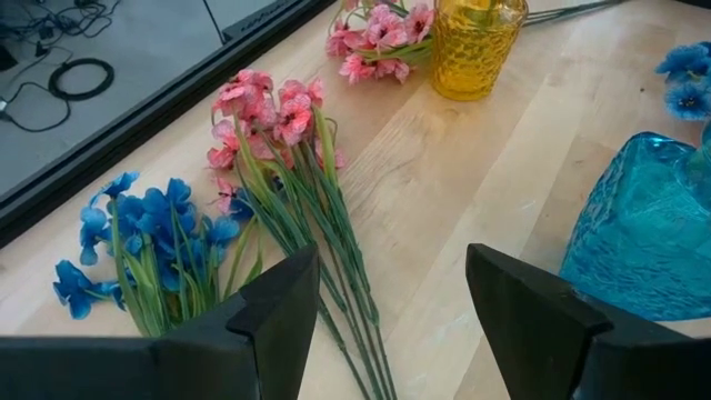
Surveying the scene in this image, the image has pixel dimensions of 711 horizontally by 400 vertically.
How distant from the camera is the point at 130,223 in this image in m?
0.220

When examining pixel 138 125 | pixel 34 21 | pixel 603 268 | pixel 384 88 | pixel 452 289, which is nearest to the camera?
pixel 603 268

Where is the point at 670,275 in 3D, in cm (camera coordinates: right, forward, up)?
(13.8, 15.8, -3.2)

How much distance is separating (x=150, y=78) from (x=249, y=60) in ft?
5.627

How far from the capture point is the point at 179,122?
317mm

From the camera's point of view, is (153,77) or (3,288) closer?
(3,288)

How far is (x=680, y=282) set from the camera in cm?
15.8

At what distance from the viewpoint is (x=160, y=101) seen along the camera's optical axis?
1.009 ft

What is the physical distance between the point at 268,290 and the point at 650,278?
0.181 meters

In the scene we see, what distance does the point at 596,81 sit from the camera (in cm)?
34.4

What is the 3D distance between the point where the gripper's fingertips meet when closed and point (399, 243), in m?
0.144

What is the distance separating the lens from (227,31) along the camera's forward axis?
3.001ft

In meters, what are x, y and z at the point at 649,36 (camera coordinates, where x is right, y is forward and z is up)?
(0.314, 0.384, 0.181)

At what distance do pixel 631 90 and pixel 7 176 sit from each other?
1974 millimetres

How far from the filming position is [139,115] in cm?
30.3

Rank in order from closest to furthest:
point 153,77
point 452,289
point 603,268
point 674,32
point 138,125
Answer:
point 603,268, point 452,289, point 138,125, point 674,32, point 153,77

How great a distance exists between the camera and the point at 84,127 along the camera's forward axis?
1560 mm

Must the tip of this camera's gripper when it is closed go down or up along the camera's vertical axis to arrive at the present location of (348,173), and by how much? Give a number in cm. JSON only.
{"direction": "up", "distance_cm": 4.3}

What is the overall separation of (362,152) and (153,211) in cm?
15.8

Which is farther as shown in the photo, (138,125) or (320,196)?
(138,125)

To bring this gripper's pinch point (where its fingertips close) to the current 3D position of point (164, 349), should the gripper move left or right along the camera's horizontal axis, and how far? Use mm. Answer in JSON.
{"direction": "left", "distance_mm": 30}

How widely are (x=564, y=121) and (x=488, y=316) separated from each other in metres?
0.287

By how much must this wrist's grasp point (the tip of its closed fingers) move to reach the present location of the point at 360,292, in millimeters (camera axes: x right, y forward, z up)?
(-9, 119, -38)

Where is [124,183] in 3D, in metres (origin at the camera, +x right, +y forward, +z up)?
(-0.144, 0.221, 0.012)

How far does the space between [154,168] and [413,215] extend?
21.0 cm

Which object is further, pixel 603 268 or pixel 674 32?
pixel 674 32

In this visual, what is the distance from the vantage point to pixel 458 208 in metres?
0.267
